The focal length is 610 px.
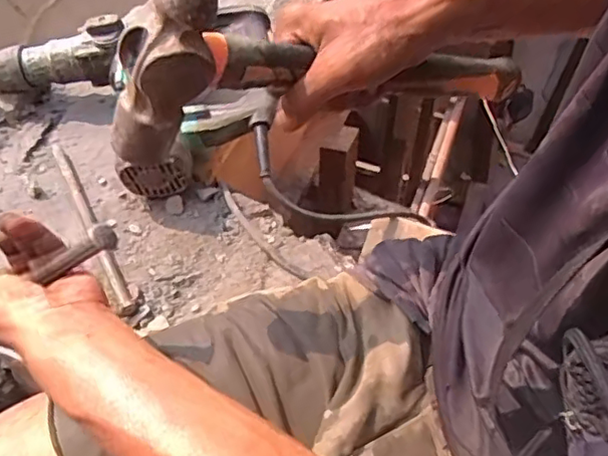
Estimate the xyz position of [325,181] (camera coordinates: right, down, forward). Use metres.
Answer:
(0.041, -0.090, 1.174)

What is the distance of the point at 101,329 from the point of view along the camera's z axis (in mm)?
371

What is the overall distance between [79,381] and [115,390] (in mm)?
25

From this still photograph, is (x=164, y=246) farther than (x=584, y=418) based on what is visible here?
Yes

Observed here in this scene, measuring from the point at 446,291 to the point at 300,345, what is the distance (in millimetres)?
119

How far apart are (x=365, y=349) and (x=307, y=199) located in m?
0.761

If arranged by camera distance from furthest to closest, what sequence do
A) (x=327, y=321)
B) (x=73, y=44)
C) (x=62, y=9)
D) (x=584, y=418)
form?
1. (x=62, y=9)
2. (x=73, y=44)
3. (x=327, y=321)
4. (x=584, y=418)

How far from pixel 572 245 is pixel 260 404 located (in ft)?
0.762

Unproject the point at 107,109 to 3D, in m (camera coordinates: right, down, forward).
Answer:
(-0.260, -0.156, 0.811)

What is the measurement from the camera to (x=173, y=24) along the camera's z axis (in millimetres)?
317

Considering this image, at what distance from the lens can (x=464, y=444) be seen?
0.359 metres

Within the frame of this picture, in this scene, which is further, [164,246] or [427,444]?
[164,246]

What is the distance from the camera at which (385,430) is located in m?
0.403

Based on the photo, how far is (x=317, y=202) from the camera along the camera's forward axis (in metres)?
1.187

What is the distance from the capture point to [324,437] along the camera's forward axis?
15.63 inches

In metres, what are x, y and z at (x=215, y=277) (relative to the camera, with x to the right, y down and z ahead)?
(-0.095, 0.053, 0.654)

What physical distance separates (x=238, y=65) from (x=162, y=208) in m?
0.359

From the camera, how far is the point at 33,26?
1.105m

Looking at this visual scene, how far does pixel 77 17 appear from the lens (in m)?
1.173

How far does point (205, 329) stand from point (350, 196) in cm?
76.3

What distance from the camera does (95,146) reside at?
76.2 cm

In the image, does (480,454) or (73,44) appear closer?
(480,454)

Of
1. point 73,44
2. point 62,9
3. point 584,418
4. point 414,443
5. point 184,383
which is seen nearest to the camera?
point 584,418
